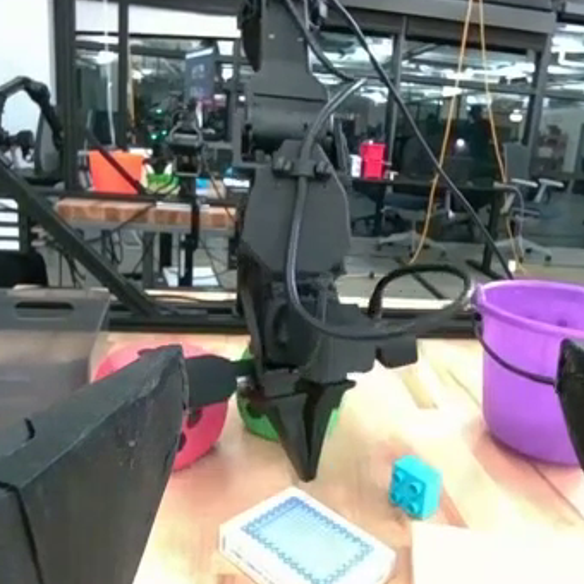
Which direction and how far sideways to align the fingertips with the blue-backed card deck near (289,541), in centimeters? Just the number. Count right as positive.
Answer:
-3.5
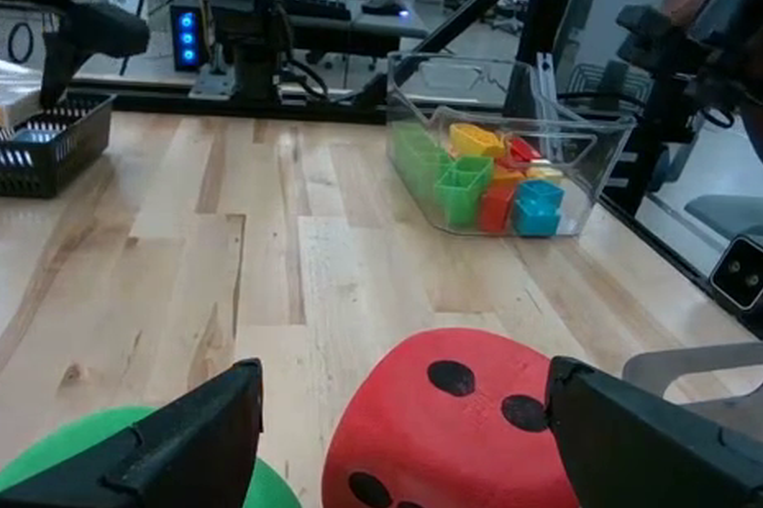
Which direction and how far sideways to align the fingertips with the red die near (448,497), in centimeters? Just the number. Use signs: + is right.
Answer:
1.6
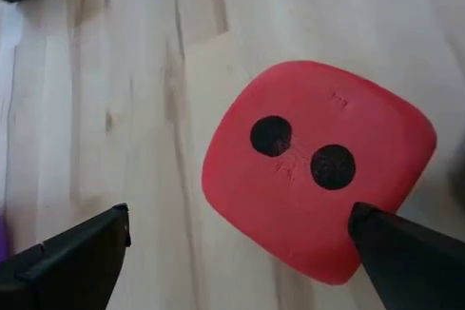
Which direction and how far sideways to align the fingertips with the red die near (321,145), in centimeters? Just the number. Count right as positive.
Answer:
3.0
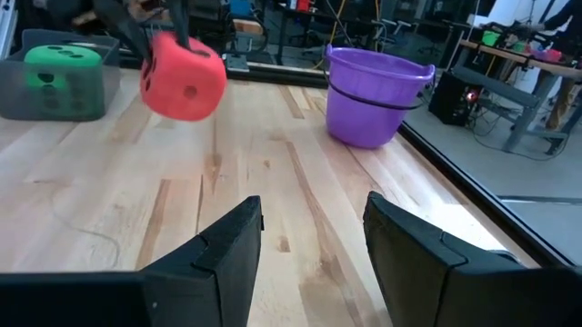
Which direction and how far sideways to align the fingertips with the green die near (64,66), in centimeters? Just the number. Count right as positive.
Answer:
-29.7
